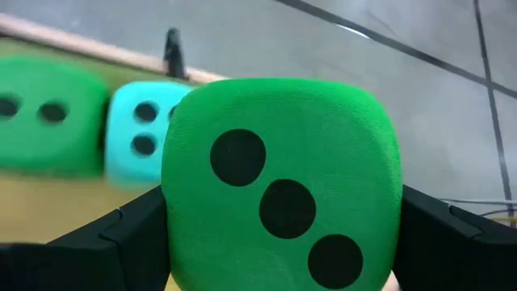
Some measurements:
For the TCP to aim directly at the green die at (54, 95), the required in-plane correction is 15.2 cm left and 2.4 cm up.
The forward offset of the green die at (54, 95) from the gripper's fingertips along the tool axis is 8.6 cm.
